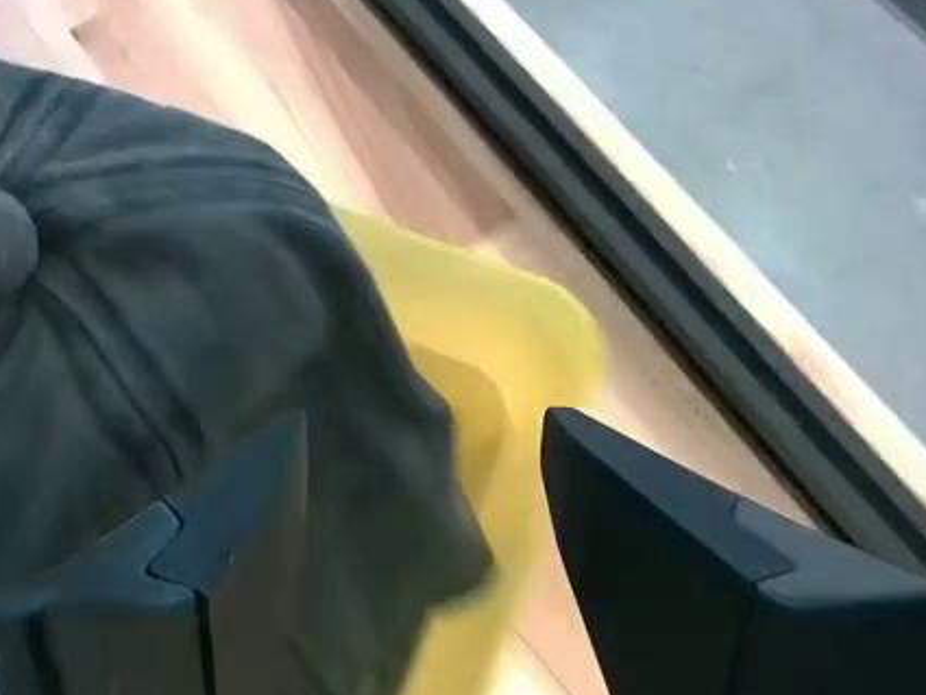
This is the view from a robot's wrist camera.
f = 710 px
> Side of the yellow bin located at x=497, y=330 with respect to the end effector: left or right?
right
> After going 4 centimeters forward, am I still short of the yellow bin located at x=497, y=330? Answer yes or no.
yes
